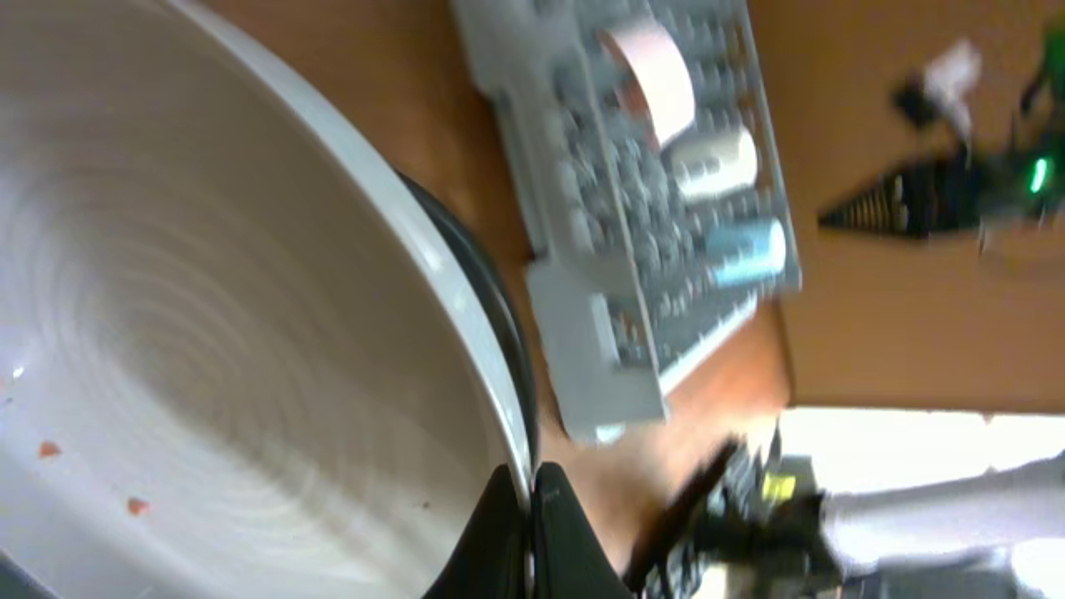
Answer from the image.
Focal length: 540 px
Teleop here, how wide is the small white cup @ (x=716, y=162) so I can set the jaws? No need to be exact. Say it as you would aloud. ten centimetres
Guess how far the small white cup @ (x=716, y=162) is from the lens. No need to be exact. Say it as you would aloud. sixty-three centimetres
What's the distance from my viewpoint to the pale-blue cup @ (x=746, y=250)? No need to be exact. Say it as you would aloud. sixty-nine centimetres
